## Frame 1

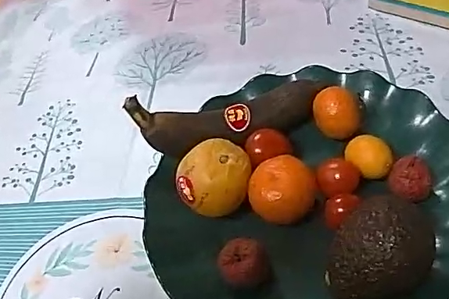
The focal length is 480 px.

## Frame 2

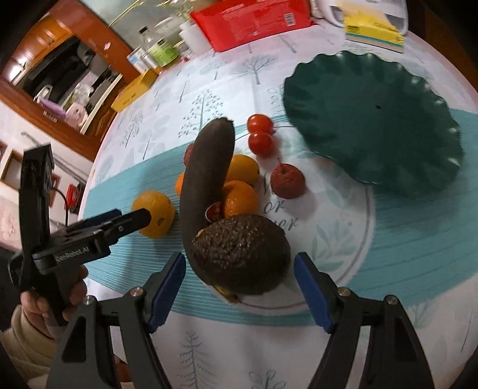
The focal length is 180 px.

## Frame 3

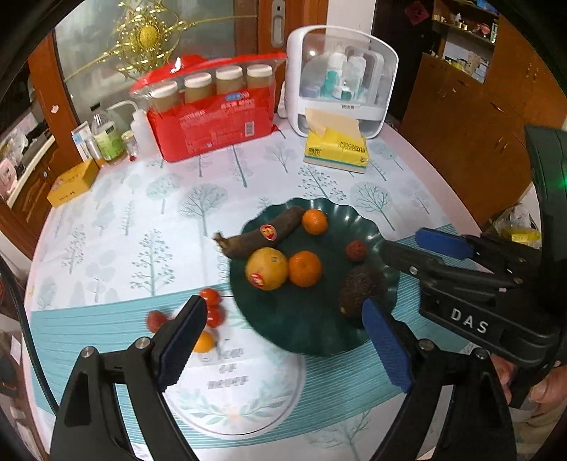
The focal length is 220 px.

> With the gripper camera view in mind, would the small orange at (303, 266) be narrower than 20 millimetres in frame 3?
No.
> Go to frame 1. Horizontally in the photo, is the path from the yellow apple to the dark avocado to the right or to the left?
Right.
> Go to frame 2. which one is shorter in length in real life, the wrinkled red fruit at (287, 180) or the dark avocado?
The wrinkled red fruit.
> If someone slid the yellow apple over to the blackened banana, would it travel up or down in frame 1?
Up.
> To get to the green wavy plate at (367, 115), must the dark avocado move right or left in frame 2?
Right.
